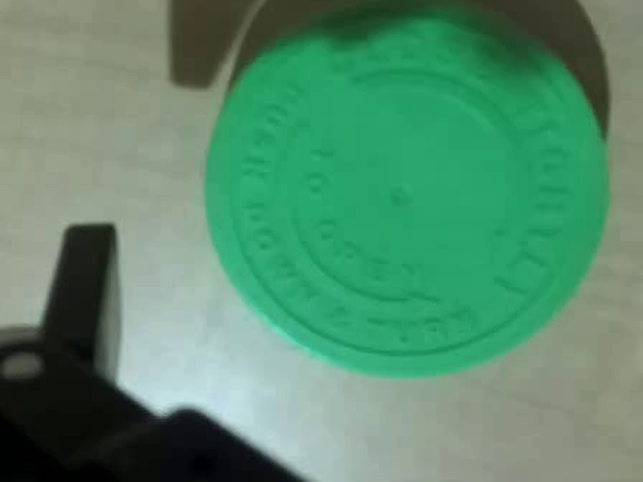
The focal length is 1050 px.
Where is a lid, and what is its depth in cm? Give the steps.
Location: (409, 190)
Edges: (204, 188), (607, 188)
Apparent size = 607 - 204 = 403 px
True size ≈ 7.0 cm
Depth = focal length × true size / apparent size = 1050 × 7.0 / 403 = 18.2 cm
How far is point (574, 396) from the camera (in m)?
0.210
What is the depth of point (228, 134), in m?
0.186
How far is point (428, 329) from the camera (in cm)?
19.2
